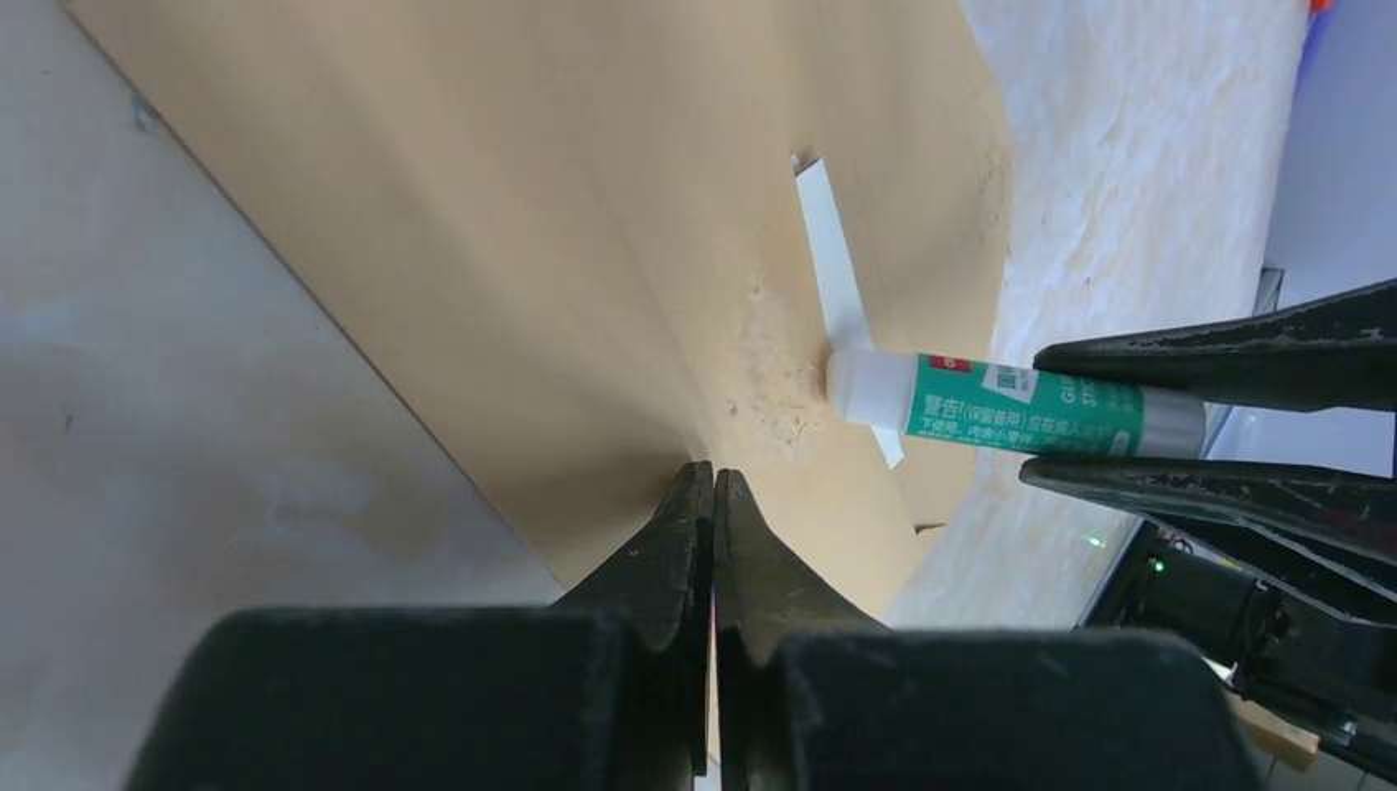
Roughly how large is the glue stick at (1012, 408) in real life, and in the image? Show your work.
Physical size ≈ 7.9 cm
Opposite edges: (827, 381), (1203, 437)
Size in pixels = √((1203 − 827)² + (437 − 381)²) = 380 px
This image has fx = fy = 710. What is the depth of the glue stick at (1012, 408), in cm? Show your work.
Depth = focal length × physical size ÷ size in pixels = 710 × 7.9 ÷ 380 = 14.8 cm
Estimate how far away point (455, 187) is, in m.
0.104
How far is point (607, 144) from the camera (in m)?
0.118
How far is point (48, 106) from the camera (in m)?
0.073
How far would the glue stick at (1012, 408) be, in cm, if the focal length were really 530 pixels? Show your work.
Depth = focal length × physical size ÷ size in pixels = 530 × 7.9 ÷ 380 = 11.0 cm
